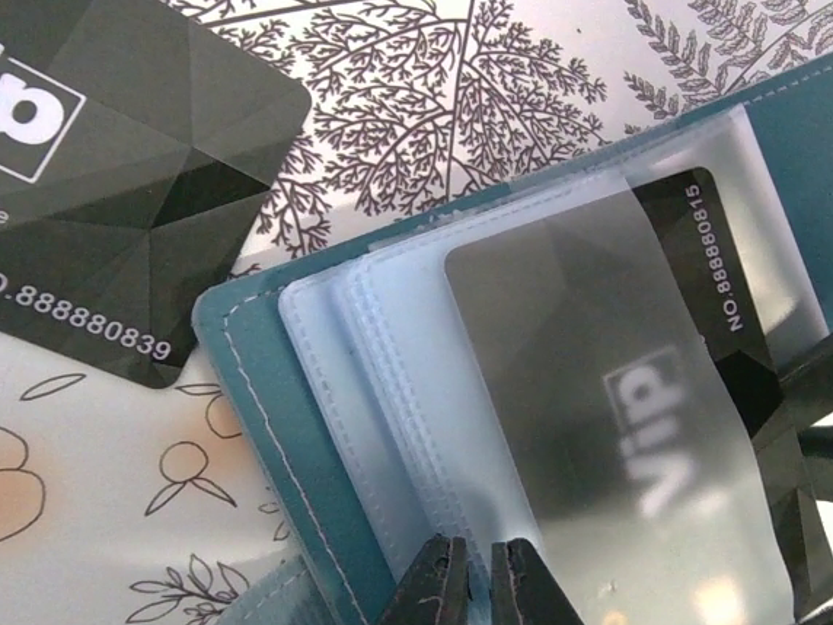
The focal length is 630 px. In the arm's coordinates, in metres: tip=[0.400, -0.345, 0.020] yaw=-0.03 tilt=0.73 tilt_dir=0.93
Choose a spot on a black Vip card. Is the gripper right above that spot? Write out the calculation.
Black Vip card: pixel (73, 131)
Spot straight below the gripper: (476, 571)
Offset right in the image ≈ -0.058 m
Offset up in the image ≈ 0.063 m
Image right, in the arm's axes = (cos(yaw), sin(yaw)) = (cos(-0.03), sin(-0.03)) = (1.000, -0.030)
Image up, in the arm's axes = (-sin(yaw), cos(yaw)) = (0.030, 1.000)
Move = offset right × image right + offset up × image up = -0.058 × (1.000, -0.030) + 0.063 × (0.030, 1.000) = (-0.056, 0.065) m
Target = tip + move = (0.400, -0.345) + (-0.056, 0.065) = (0.344, -0.280) m
Length of the move = √((-0.056)² + 0.065²) = 0.086 m
Lined up (within 0.02 m)? 0.086 ≥ 0.02, so no
